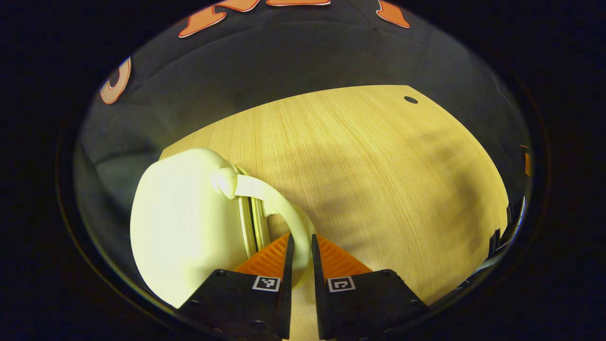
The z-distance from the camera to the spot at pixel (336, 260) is 9.7 centimeters.
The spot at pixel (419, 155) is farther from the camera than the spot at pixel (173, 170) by 13.4 centimeters.
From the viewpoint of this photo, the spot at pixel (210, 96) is 34.5 centimeters away.
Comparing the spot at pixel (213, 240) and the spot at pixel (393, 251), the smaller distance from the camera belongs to the spot at pixel (213, 240).
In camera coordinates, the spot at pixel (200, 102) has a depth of 34.5 centimeters.
